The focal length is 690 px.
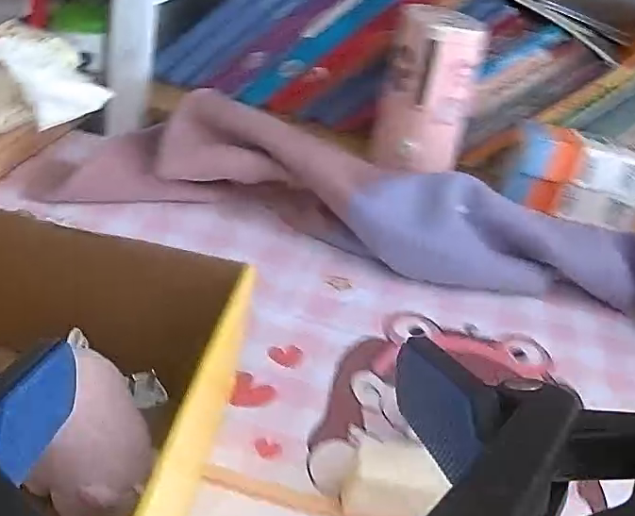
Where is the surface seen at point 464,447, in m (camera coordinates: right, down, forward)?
(0.023, 0.030, 0.106)

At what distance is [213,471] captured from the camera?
398mm

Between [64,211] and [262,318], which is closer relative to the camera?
[262,318]

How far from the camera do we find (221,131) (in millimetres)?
633

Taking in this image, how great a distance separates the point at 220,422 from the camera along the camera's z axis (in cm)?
41.4

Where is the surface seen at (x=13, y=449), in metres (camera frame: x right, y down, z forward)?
(-0.047, 0.031, 0.100)

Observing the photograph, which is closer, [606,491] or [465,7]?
[606,491]

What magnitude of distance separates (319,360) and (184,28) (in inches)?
17.38

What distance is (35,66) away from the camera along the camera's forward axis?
0.547m

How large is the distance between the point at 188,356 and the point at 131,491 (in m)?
0.102

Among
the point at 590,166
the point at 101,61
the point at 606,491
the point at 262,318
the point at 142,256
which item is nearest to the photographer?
the point at 142,256

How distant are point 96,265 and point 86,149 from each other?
1.151ft

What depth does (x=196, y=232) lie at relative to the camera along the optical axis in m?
0.610

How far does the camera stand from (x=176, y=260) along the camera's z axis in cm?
37.3

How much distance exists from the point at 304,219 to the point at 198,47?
0.255m

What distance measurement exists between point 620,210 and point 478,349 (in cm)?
24.5

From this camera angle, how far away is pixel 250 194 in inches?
26.53

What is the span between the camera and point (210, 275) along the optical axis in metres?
0.374

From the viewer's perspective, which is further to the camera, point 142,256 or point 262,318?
point 262,318

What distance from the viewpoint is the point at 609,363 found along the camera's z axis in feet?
1.836

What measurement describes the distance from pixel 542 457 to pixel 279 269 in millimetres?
515

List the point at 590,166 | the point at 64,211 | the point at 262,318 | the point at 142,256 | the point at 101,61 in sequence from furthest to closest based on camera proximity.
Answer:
the point at 101,61 > the point at 590,166 > the point at 64,211 > the point at 262,318 > the point at 142,256

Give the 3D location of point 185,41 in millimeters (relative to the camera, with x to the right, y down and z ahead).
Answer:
(-145, -241, 746)
